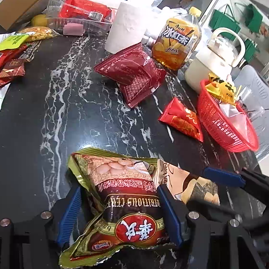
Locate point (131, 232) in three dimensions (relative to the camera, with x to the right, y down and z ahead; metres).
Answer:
(-0.001, 0.055, 0.070)

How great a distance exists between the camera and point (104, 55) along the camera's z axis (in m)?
0.284

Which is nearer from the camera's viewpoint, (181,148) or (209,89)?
(181,148)

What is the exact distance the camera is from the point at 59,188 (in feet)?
0.361

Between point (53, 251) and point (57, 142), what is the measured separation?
111 millimetres

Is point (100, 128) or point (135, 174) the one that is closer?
point (135, 174)

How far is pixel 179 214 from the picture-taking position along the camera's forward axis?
2.94 inches

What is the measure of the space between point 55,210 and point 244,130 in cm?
35.4

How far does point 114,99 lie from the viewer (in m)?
0.206

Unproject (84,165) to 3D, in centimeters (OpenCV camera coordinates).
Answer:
(-3.6, 2.2, 10.2)

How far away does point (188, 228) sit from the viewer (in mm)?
65

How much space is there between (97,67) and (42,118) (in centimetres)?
11.7

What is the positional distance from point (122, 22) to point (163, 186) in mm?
312

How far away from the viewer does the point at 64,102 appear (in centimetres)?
16.8

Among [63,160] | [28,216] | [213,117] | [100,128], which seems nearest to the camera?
[28,216]

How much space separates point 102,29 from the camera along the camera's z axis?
13.73 inches

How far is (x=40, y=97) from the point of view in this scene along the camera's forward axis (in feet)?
0.516
